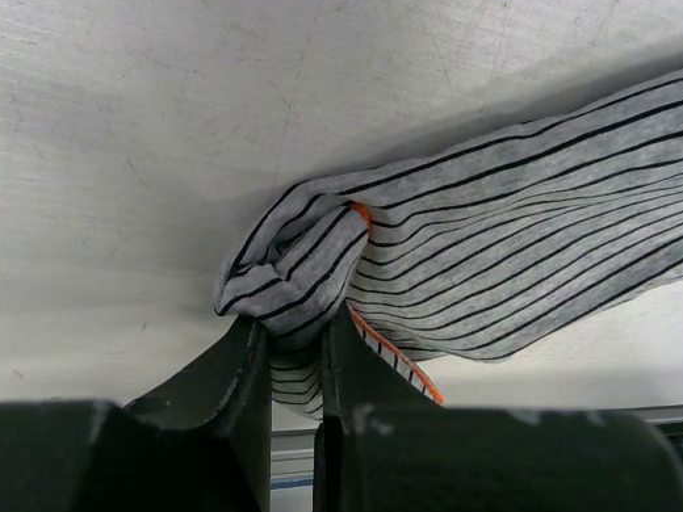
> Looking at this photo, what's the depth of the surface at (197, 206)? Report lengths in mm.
123
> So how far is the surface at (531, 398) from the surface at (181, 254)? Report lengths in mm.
249
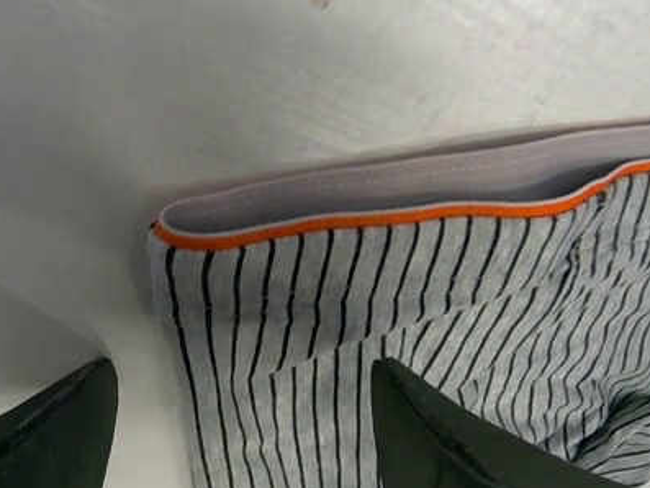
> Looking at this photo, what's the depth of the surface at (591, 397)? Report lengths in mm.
245
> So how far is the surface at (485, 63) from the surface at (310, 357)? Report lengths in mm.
79
